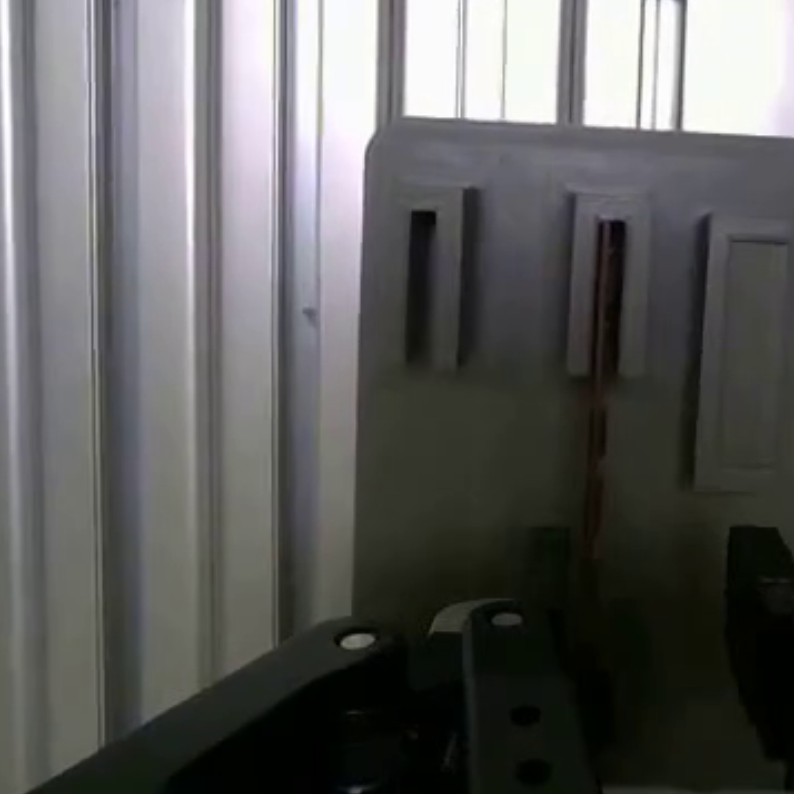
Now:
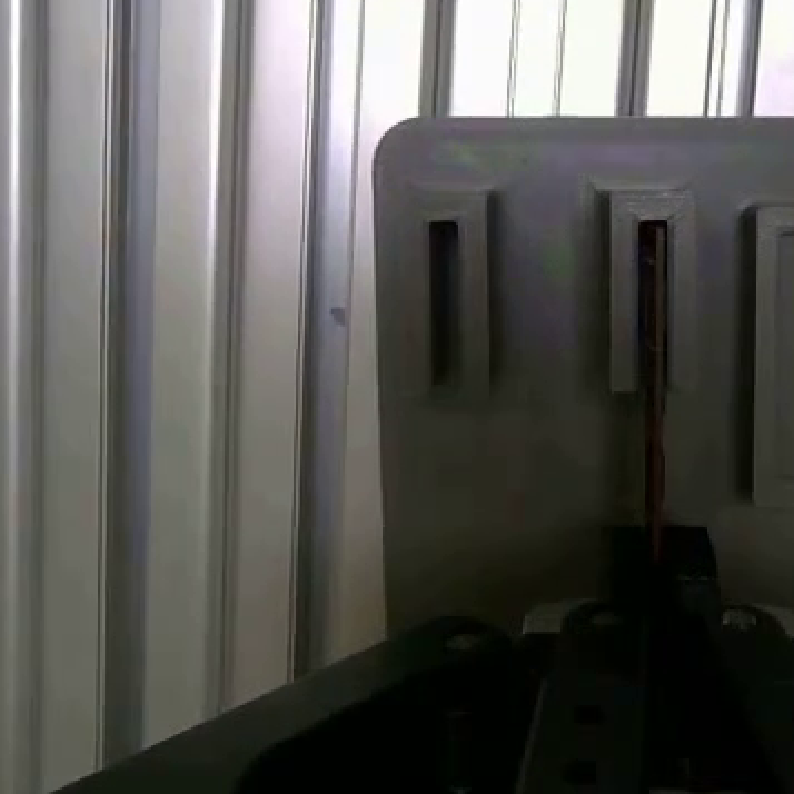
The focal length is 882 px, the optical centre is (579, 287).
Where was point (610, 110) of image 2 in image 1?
[553, 115]
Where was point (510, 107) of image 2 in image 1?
[463, 115]
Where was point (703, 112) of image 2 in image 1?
[638, 117]
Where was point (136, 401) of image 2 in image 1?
[126, 400]
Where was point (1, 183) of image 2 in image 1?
out of view
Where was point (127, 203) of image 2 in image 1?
[112, 218]
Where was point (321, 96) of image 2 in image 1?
[287, 114]
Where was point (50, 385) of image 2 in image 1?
[45, 388]
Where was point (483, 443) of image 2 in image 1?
[445, 427]
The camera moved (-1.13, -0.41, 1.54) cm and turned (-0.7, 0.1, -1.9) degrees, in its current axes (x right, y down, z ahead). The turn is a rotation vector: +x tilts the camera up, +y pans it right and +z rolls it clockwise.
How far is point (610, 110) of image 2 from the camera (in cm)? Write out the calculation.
Same point in image 1: (553, 115)
Lens distortion: small
With the camera's turn undone = (553, 115) rotated by (0.7, -0.1, 1.9) degrees = (557, 103)
Parallax in x = 557 - 610 = -53 px
Pixels from centre = 557 - 579 = -22 px
Depth = (focal length · move right - pixels from centre · move ahead) / parallax = (882 · (-1.13) - (-22) · 1.54) / (-53) = (-996.66 - (-33.88)) / (-53) = -962.78 / (-53) = 18.2 cm
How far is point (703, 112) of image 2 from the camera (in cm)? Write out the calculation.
Same point in image 1: (638, 117)
Lens distortion: small
With the camera's turn undone = (638, 117) rotated by (0.7, -0.1, 1.9) degrees = (642, 108)
Parallax in x = 642 - 703 = -61 px
Pixels from centre = 642 - 579 = 63 px
Depth = (focal length · move right - pixels from centre · move ahead) / parallax = (882 · (-1.13) - 63 · 1.54) / (-61) = (-996.66 - 97.02) / (-61) = -1093.68 / (-61) = 17.9 cm
